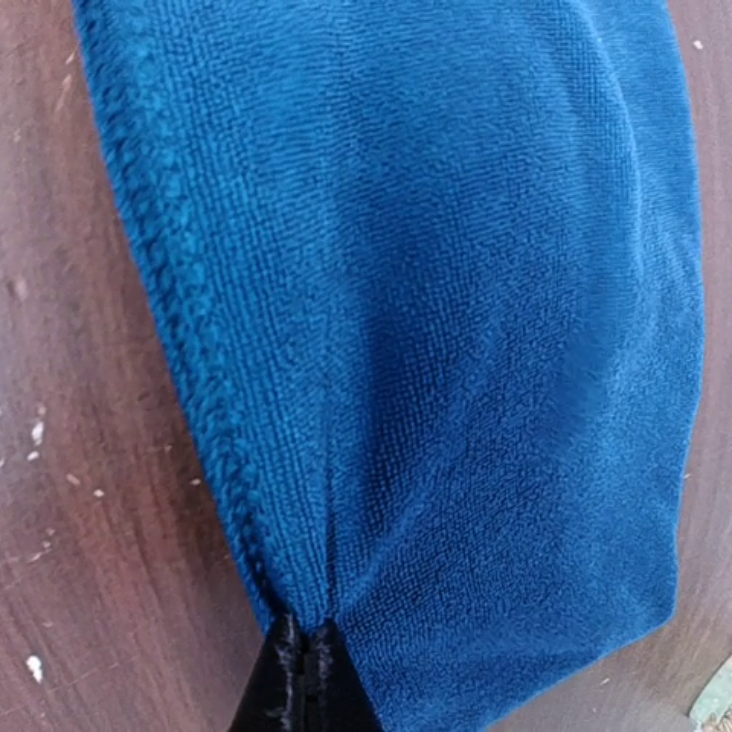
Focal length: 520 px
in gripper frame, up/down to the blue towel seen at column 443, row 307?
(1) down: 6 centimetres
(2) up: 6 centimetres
2

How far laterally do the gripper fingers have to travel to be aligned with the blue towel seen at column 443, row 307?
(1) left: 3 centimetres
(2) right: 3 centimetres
2

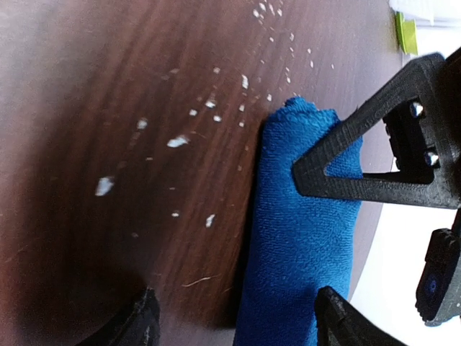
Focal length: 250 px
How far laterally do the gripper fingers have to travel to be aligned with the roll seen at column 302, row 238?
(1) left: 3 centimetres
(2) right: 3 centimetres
2

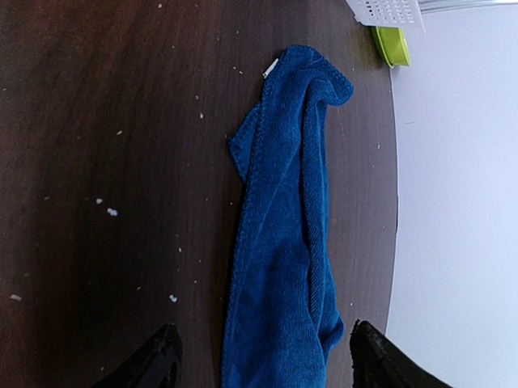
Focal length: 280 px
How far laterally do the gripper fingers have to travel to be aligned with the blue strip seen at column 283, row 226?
Right: 1 centimetre.

